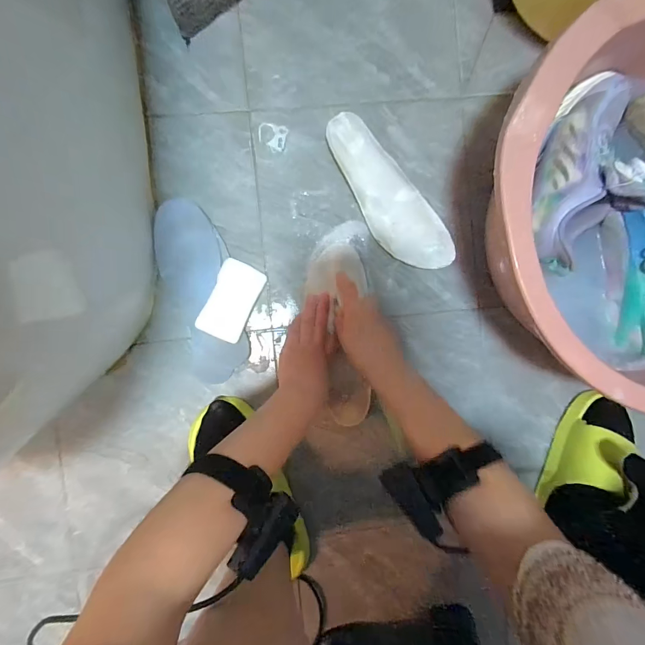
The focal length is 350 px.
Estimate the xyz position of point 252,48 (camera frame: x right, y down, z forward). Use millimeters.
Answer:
(-94, -367, 472)

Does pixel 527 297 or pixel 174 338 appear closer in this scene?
pixel 527 297

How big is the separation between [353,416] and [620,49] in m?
0.597

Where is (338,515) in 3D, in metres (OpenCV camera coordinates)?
(0.024, 0.285, 0.519)

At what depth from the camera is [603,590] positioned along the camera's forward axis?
23.2 cm

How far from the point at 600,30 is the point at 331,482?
1.938 ft

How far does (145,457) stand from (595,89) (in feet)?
2.371

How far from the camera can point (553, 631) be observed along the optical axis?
0.745ft

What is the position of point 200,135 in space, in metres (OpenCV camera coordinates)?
(-0.160, -0.247, 0.464)

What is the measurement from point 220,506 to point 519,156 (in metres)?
0.400

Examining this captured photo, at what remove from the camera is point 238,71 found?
0.471 m

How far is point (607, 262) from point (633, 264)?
0.086 ft

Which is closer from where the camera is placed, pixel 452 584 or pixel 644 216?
pixel 644 216

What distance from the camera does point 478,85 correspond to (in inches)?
19.07

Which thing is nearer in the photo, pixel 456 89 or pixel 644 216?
pixel 644 216

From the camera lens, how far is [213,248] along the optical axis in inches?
18.76

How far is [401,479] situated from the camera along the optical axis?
35.3 cm

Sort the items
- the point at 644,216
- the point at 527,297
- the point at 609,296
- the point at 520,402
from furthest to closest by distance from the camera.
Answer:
the point at 520,402 → the point at 609,296 → the point at 644,216 → the point at 527,297

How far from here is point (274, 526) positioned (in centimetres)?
30.8

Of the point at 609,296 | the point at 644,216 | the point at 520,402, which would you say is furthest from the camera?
the point at 520,402

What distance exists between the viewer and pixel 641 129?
0.408m

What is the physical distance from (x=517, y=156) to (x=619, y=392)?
0.257 m

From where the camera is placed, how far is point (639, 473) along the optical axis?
1.429 ft
